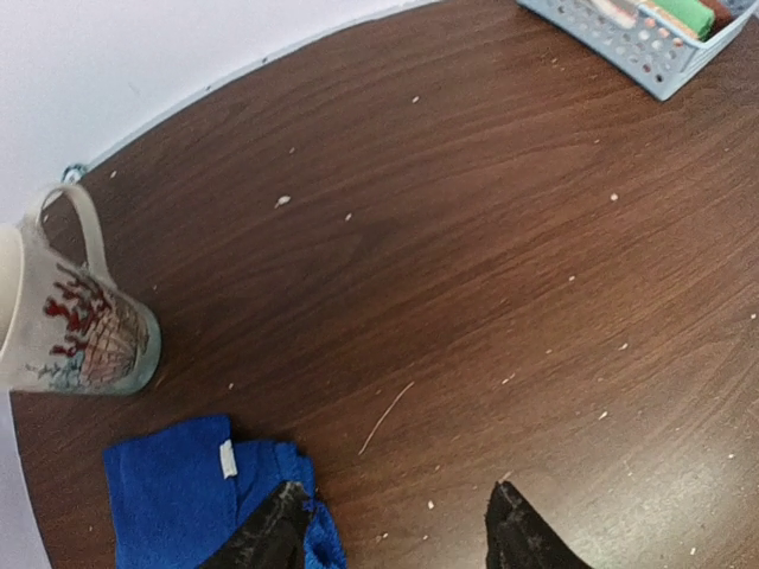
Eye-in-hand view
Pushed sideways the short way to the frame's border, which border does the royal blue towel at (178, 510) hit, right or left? Left
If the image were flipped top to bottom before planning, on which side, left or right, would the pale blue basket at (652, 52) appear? Right
